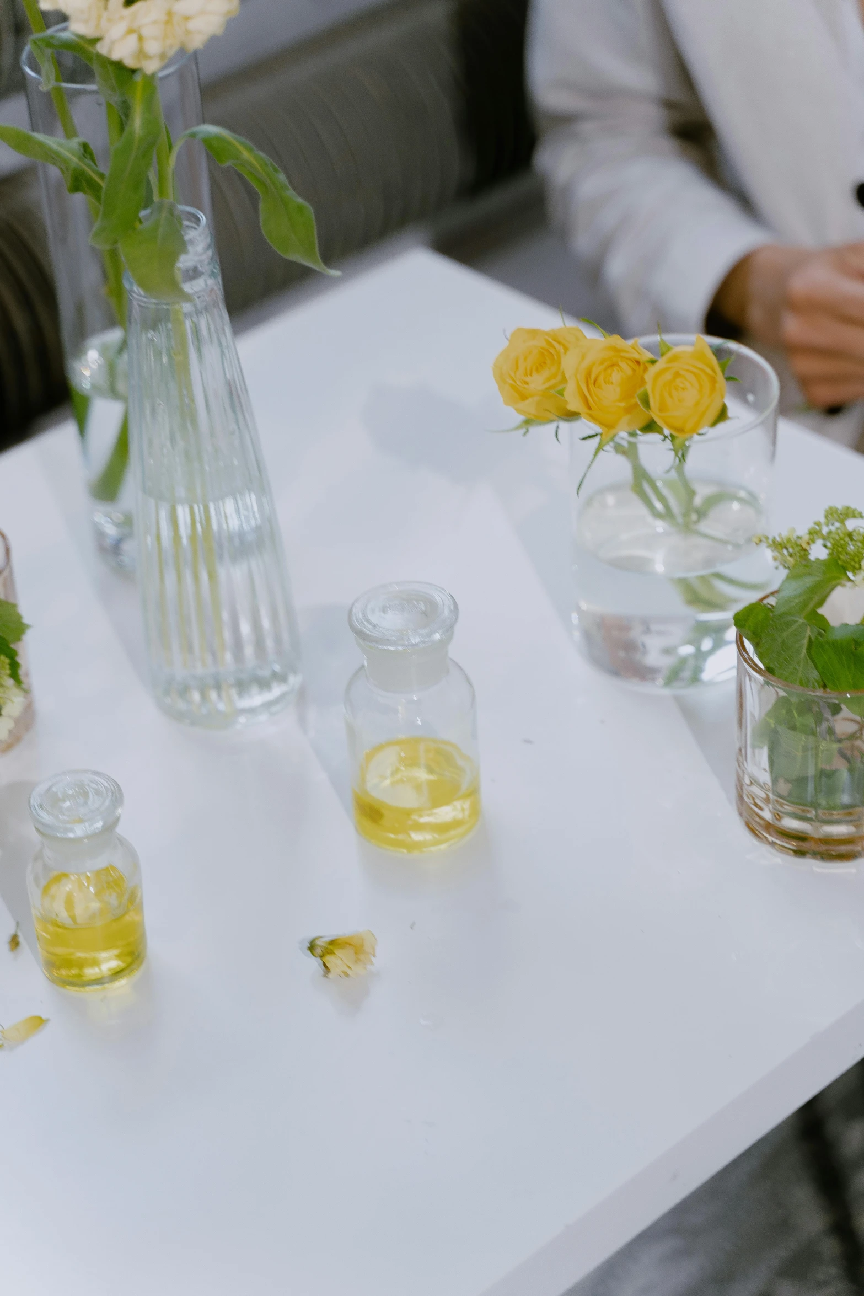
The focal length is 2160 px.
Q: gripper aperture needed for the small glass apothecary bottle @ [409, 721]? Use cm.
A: 5.4
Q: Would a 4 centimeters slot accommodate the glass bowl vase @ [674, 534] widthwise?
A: no
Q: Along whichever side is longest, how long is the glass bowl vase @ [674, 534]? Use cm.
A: 16.2
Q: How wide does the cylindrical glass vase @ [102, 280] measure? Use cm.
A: 7.8
